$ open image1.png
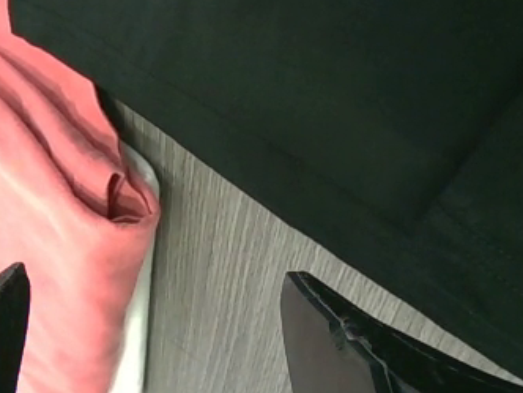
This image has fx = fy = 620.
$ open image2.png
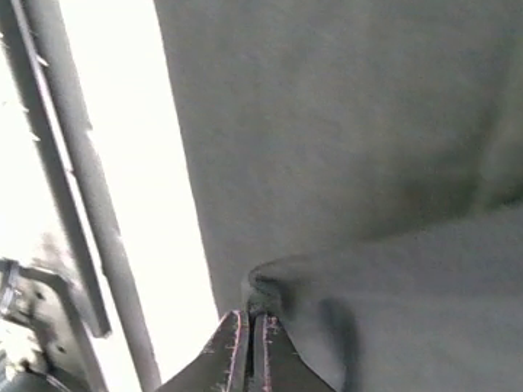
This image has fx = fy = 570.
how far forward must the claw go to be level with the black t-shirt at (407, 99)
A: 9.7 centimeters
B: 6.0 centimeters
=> B
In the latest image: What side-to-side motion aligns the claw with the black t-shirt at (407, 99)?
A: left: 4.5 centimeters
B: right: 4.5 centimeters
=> B
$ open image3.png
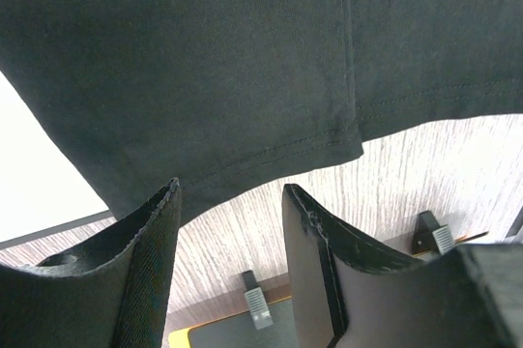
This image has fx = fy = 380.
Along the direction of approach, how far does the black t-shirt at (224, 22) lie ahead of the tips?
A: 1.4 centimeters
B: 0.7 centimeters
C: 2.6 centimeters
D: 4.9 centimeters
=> D
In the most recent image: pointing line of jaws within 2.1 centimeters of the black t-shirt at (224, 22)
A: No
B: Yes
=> A
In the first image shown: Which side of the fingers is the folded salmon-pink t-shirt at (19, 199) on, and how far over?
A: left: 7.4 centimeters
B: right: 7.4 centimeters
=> A
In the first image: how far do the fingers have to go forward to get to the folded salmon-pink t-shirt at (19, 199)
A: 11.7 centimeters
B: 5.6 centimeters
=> A
